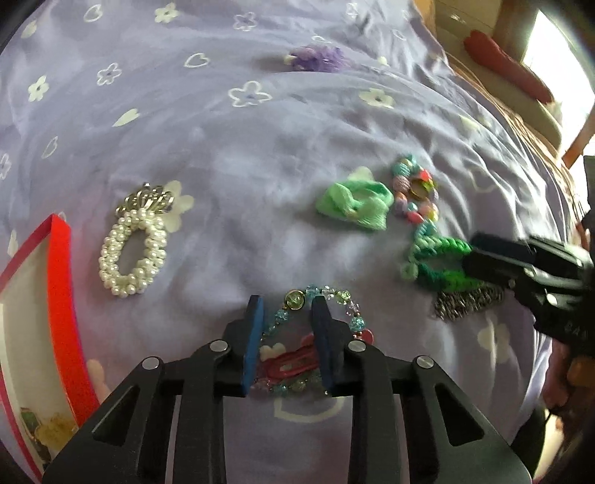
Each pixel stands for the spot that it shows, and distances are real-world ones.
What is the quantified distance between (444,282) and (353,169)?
10.4cm

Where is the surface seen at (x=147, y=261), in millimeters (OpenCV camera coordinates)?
(-85, 10, 122)

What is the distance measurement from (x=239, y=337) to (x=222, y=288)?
0.047m

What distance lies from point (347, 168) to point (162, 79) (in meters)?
0.273

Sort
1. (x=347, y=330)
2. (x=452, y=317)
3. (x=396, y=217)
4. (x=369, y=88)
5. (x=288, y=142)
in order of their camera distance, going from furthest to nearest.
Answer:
(x=369, y=88) → (x=288, y=142) → (x=396, y=217) → (x=452, y=317) → (x=347, y=330)

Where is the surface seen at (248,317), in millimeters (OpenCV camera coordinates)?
(-16, 31, 96)

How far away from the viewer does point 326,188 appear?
0.154 meters

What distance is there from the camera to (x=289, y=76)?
0.219 metres

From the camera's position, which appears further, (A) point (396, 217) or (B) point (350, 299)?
(A) point (396, 217)

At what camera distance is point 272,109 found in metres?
0.189

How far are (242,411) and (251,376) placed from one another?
0.046 meters

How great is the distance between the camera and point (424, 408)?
0.146ft

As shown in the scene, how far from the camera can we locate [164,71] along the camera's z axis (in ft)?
0.719

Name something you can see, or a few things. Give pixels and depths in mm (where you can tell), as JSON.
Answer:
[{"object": "beaded bracelet", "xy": [295, 300]}, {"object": "red hair clip", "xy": [294, 367], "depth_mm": 103}]

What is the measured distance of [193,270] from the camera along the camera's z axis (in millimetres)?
129

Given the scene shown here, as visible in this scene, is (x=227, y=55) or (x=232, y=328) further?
(x=227, y=55)

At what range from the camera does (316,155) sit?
16.6 centimetres

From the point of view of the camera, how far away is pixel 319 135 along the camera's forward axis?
17.5 centimetres
